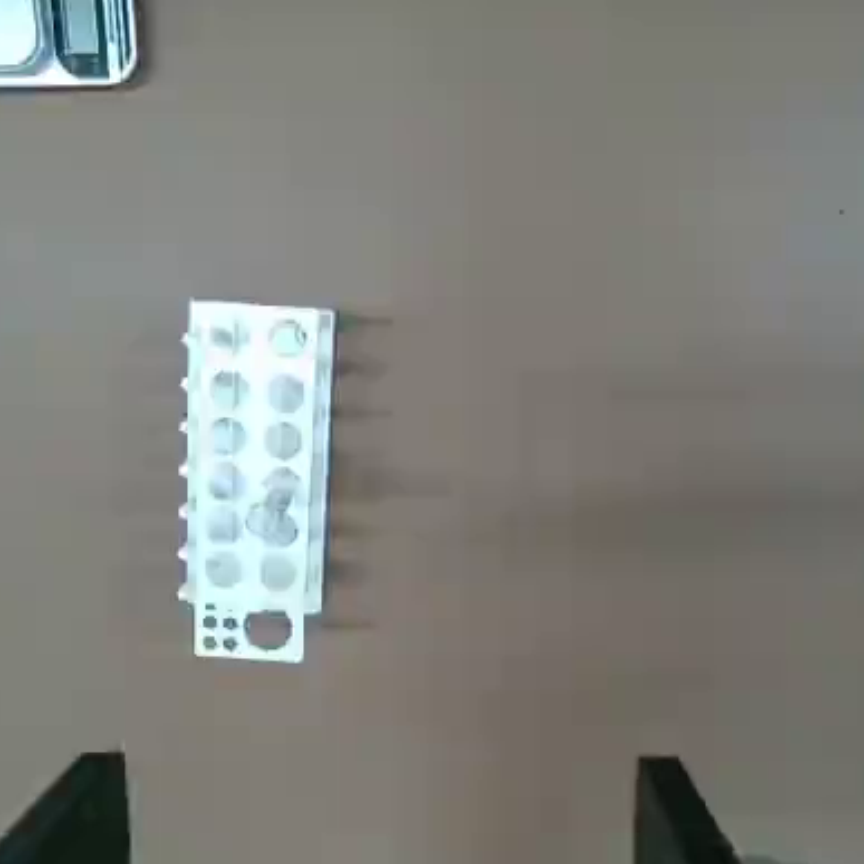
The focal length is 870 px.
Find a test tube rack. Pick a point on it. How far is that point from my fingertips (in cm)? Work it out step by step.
Where the fingertips would meet: at (386, 769), depth ≈ 15.6 cm
Test tube rack: at (253, 476), depth ≈ 53.6 cm
Forward = object depth − fingertip depth = 53.6 − 15.6 = 38.0 cm
Right of the fingertips ≈ -10.2 cm
Down from the fingertips ≈ -5.8 cm
Total distance = √(forward² + right² + down²) = √(38.0² + (-10.2)² + (-5.8)²) = 39.8 cm
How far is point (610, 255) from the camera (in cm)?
59.9
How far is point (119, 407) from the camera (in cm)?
61.9
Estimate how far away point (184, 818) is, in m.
0.68
